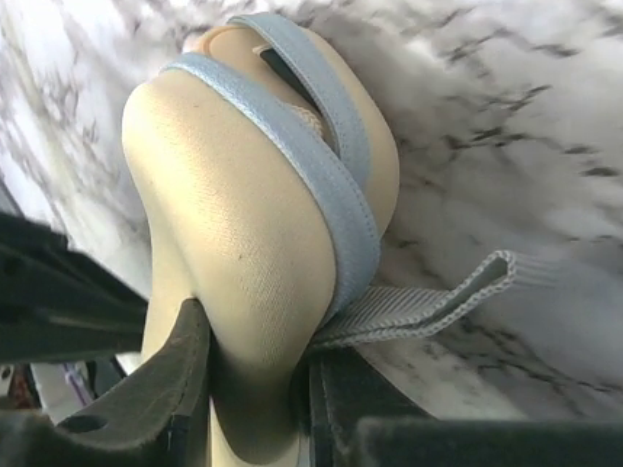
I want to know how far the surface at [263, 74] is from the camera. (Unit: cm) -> 12.3 cm
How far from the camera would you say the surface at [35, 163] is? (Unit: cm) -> 45.5 cm
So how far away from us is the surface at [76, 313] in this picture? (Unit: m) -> 0.211 m
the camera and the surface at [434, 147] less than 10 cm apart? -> no
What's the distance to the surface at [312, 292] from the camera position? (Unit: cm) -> 10.0 cm
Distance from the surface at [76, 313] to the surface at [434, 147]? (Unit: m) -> 0.151 m
